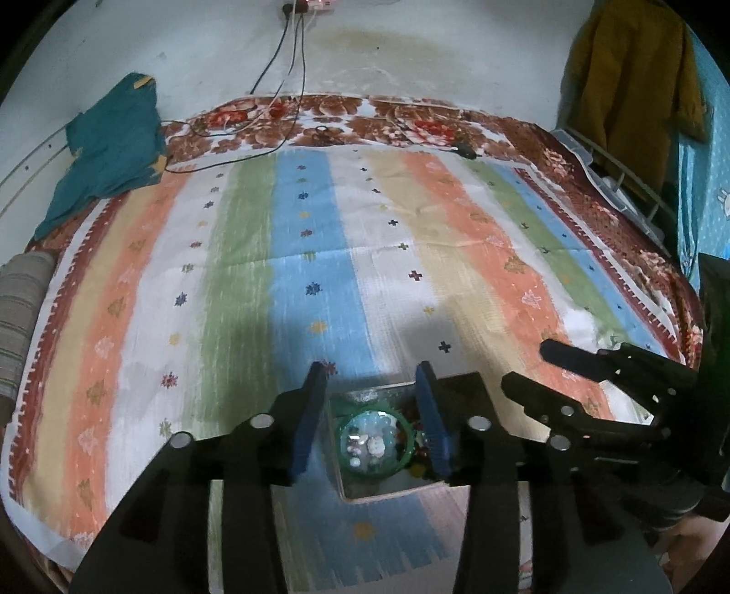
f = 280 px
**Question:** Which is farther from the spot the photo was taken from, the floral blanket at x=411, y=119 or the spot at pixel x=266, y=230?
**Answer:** the floral blanket at x=411, y=119

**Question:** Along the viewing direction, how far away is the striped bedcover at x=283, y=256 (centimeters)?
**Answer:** roughly 39.2 cm

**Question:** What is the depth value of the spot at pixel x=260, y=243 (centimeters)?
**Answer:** roughly 40.5 cm

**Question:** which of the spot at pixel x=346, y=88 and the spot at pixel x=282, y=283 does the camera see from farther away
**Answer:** the spot at pixel x=346, y=88

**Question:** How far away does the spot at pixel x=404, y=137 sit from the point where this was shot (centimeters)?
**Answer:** roughly 73.6 cm

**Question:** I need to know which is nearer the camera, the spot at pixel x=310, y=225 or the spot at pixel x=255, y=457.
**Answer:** the spot at pixel x=255, y=457

